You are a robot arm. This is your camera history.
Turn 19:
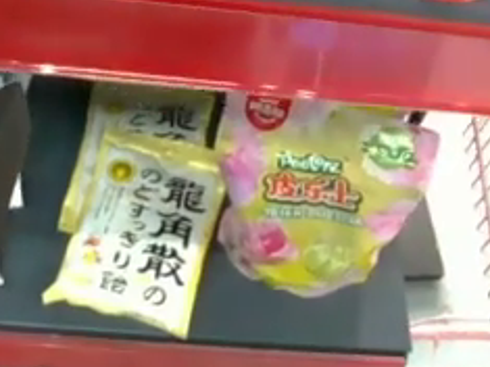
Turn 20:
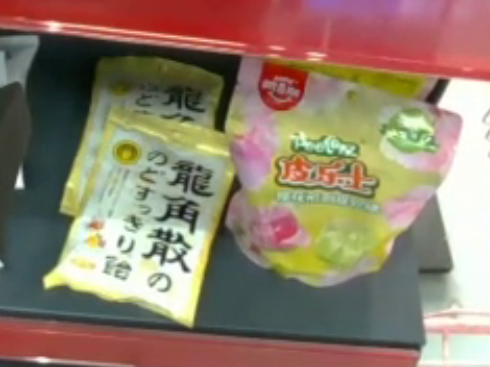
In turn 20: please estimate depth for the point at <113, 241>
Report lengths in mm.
I'd estimate 599 mm.
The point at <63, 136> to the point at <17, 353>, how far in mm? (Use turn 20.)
~207 mm
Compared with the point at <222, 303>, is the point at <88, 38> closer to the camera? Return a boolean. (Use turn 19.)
True
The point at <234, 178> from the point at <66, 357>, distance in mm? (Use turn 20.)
About 221 mm.
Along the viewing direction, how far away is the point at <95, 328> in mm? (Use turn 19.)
Roughly 613 mm from the viewpoint.
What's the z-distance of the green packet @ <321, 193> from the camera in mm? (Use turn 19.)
It's about 565 mm away.
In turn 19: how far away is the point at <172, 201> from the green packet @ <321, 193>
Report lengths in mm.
167 mm
